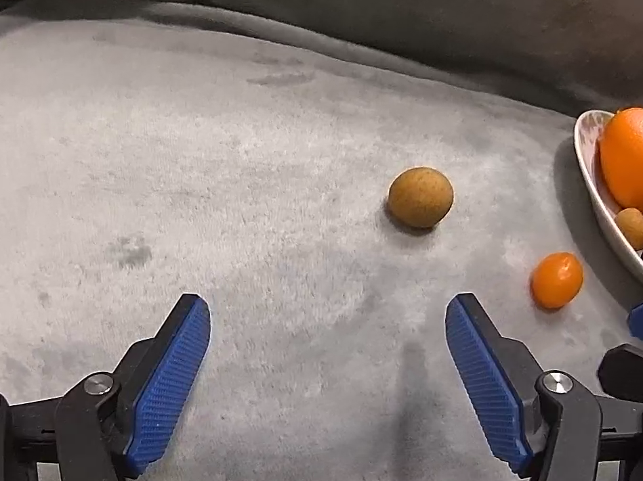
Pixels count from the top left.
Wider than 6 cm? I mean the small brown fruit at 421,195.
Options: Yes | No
No
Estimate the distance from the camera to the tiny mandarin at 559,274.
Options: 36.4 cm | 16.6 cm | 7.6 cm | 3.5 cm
16.6 cm
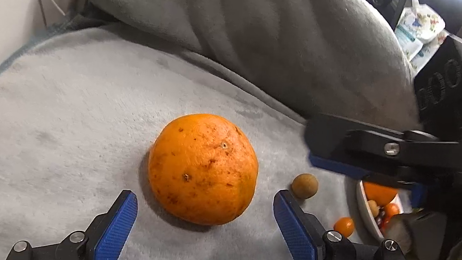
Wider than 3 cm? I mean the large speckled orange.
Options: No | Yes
Yes
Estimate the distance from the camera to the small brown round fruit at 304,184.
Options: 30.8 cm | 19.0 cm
19.0 cm
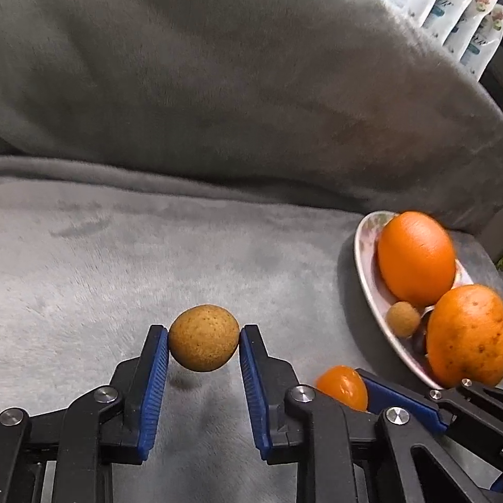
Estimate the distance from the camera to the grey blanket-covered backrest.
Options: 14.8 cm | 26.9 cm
14.8 cm
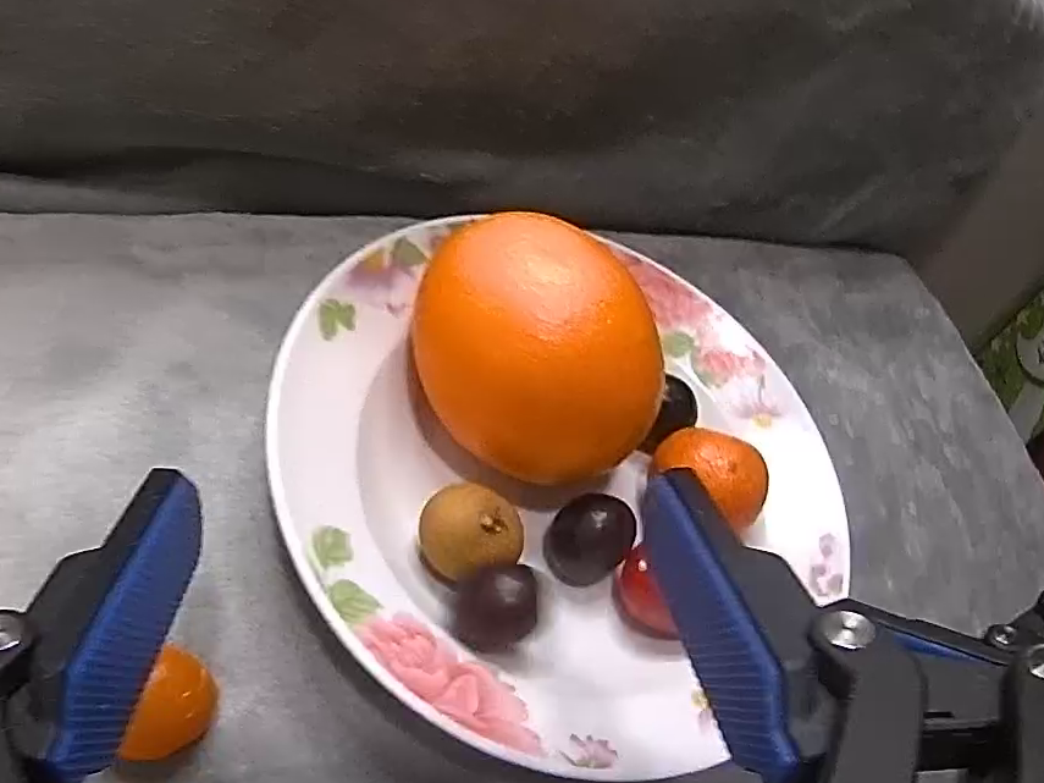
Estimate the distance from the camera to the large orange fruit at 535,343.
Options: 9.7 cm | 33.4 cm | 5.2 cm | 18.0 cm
18.0 cm
